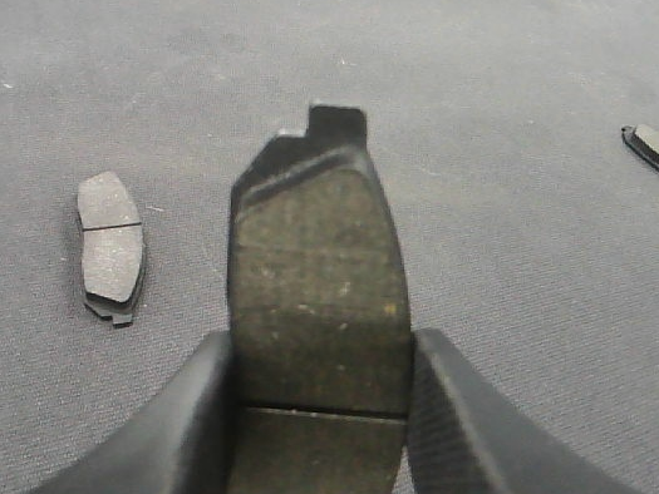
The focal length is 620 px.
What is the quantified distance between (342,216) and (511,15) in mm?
683

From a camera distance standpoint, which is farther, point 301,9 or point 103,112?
point 301,9

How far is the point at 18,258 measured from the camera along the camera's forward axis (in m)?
0.35

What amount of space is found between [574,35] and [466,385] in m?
0.71

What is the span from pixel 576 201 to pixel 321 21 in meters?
0.30

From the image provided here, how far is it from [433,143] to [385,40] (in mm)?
157

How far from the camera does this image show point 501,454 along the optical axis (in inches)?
3.12

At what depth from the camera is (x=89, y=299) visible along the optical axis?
0.34 m

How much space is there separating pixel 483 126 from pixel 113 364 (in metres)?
0.37

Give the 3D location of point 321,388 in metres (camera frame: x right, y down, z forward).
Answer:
(-0.001, 0.027, 0.120)

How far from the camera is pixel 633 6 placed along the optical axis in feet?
2.63

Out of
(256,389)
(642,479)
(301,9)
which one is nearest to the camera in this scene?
(256,389)

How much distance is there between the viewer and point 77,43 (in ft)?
1.64

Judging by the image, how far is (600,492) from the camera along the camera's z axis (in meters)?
0.07

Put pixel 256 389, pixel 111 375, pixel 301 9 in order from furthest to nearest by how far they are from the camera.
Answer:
pixel 301 9, pixel 111 375, pixel 256 389

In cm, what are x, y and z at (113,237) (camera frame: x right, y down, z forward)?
(-12.6, -0.6, 36.2)

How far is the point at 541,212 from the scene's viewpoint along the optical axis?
48.0 centimetres

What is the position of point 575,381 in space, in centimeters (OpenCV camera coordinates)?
(14.9, 8.2, 38.4)

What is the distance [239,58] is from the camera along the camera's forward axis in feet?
1.75

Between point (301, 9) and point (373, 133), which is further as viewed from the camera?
point (301, 9)

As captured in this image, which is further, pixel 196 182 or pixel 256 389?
pixel 196 182

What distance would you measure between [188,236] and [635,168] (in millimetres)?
395

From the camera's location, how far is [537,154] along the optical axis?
1.742ft
